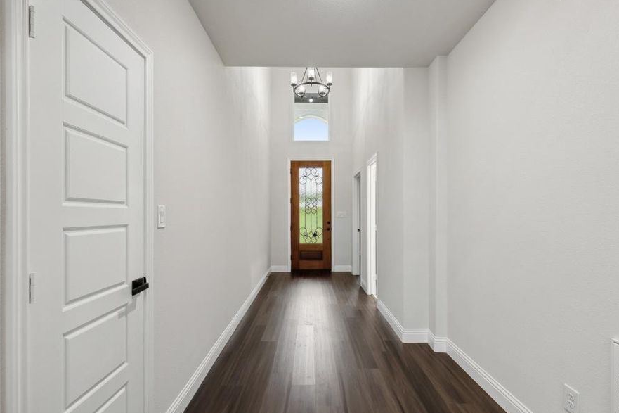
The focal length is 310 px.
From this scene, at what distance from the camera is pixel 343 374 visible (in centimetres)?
237

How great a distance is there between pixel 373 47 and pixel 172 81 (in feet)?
5.28

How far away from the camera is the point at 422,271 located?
9.81ft

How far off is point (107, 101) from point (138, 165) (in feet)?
1.02

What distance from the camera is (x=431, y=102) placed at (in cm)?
292

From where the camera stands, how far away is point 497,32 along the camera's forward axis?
6.65 feet

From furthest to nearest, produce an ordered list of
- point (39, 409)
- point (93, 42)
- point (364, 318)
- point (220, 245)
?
point (364, 318) → point (220, 245) → point (93, 42) → point (39, 409)

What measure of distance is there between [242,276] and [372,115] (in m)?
2.76

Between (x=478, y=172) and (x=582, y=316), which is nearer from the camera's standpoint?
(x=582, y=316)

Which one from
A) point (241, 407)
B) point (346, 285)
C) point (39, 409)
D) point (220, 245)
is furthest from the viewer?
point (346, 285)

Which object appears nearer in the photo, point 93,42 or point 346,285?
point 93,42

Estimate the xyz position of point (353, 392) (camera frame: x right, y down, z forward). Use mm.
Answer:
(301, 1263, 2137)

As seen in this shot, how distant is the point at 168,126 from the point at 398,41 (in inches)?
73.2

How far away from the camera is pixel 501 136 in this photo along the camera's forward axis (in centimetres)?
198

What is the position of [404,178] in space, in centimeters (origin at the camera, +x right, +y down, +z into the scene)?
(89, -26, 297)

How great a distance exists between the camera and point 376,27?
7.43 feet

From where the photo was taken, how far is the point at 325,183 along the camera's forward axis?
6491 millimetres

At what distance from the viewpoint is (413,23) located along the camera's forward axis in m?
2.23

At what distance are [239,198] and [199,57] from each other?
1.70 metres

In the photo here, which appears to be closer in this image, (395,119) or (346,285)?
(395,119)

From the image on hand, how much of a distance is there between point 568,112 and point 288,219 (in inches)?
208

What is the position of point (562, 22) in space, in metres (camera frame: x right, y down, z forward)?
(1.22, -0.88, 1.52)

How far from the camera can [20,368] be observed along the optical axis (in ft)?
2.78
